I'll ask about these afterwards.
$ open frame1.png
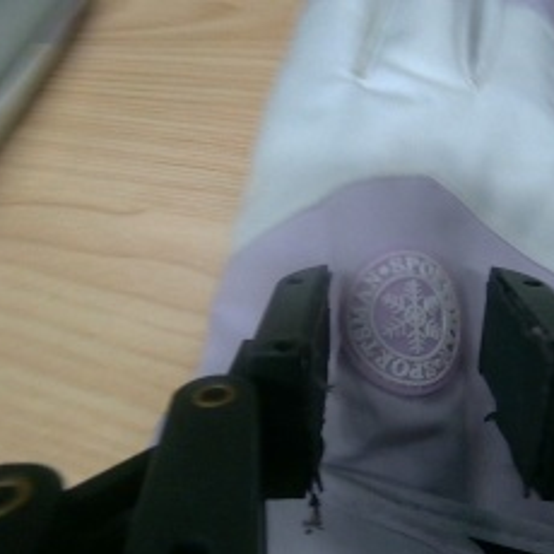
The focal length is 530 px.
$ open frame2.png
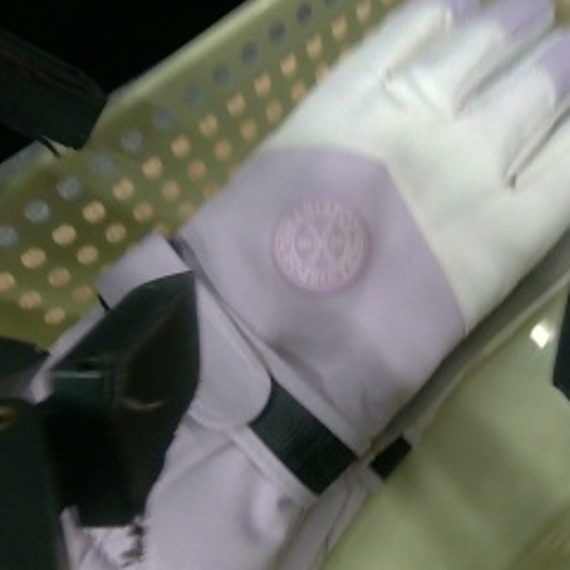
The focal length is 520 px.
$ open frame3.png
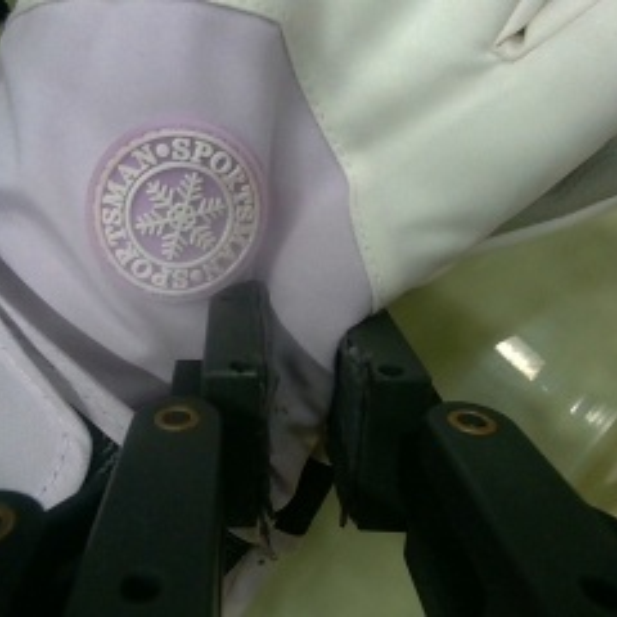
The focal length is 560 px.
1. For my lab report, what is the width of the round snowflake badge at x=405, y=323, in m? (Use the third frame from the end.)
0.021 metres.
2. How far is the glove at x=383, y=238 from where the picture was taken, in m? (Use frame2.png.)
0.162 metres.
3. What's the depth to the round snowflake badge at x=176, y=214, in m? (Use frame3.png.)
0.090 metres.
